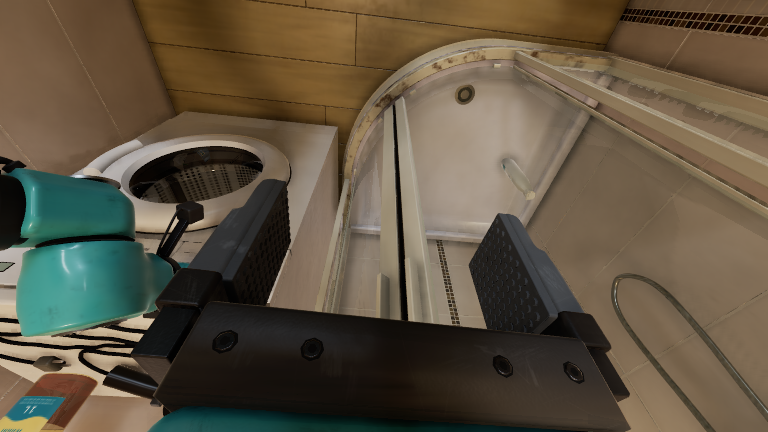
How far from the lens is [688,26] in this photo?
0.666 meters

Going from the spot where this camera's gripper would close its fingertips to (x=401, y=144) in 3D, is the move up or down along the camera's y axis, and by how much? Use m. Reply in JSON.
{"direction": "up", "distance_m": 0.172}

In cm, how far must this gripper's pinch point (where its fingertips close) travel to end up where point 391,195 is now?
37.7

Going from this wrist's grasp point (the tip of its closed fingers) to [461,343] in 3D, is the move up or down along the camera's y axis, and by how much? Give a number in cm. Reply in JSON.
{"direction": "down", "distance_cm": 2.5}

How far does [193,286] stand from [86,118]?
42.01 inches

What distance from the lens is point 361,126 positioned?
3.147 ft

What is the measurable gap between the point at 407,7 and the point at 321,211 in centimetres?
70.2

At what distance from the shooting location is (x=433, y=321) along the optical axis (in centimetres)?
27.7

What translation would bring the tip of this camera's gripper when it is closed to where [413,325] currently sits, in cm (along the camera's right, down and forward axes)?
(0.5, 2.1, -6.6)

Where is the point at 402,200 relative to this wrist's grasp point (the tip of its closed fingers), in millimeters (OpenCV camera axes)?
(30, -33, 334)

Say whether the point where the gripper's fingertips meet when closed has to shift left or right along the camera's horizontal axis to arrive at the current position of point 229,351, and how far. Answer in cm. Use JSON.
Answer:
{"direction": "left", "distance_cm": 3.4}

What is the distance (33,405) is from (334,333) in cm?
90.5

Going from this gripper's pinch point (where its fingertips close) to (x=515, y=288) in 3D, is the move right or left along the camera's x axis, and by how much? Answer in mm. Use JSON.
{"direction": "right", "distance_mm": 48}

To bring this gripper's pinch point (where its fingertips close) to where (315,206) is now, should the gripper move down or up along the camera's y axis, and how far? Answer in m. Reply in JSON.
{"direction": "up", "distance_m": 0.033}

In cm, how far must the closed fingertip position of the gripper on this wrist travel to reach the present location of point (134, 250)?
30.0

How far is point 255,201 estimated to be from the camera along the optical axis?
100 mm

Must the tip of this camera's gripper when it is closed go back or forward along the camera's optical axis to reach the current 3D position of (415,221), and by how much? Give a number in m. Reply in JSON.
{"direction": "forward", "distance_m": 0.271}

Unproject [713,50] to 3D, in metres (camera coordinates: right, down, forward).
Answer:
(0.749, -0.376, 0.612)

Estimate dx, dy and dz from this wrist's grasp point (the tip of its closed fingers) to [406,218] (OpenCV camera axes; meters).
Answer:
(0.033, -0.002, 0.292)

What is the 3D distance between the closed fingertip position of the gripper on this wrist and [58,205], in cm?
30.0
